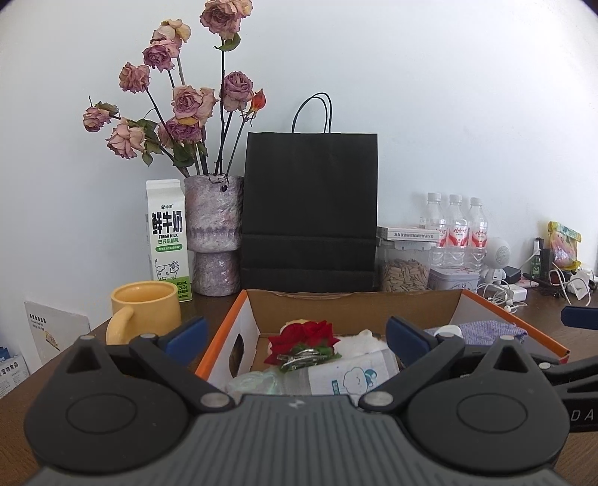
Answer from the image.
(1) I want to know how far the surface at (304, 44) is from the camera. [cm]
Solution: 55.7
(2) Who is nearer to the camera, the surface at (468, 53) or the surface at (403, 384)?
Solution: surface at (403, 384)
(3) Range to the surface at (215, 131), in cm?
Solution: 57.9
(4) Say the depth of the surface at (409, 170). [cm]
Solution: 60.3
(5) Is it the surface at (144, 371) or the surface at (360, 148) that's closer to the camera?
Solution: surface at (144, 371)
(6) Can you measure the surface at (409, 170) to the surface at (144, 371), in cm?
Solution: 65.3
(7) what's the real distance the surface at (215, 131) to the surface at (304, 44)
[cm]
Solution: 31.7
